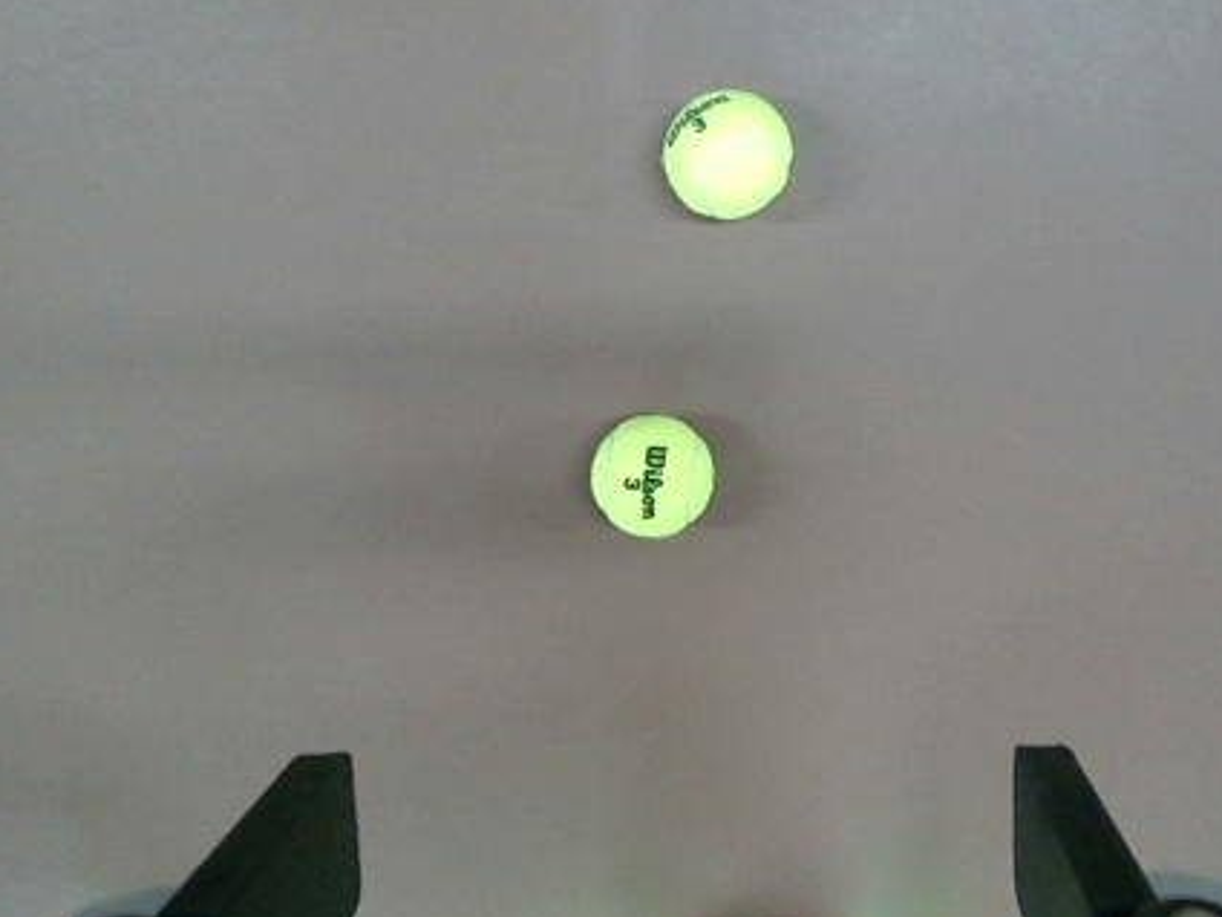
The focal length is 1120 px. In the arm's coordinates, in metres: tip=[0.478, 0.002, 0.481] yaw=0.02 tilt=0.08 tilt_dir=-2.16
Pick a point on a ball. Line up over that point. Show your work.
Ball: at (730, 139)
Going straight down, the gripper lands at: (770, 312)
Gap right in the picture ≈ -0.017 m
Gap up in the picture ≈ 0.097 m
Picture right, in the arm's axes = (cos(yaw), sin(yaw)) = (cos(0.02), sin(0.02)) = (1.000, 0.020)
Picture up, in the arm's axes = (-sin(yaw), cos(yaw)) = (-0.020, 1.000)
Move = gap right * picture right + gap up * picture up = -0.017 * (1.000, 0.020) + 0.097 * (-0.020, 1.000) = (-0.019, 0.097) m
Goal = tip + move = (0.478, 0.002) + (-0.019, 0.097) = (0.459, 0.099) m
Distance to move = sqrt((-0.019)^2 + 0.097^2) = 0.099 m
Lined up before the move (within 0.02 m)? 0.099 >= 0.02, so no
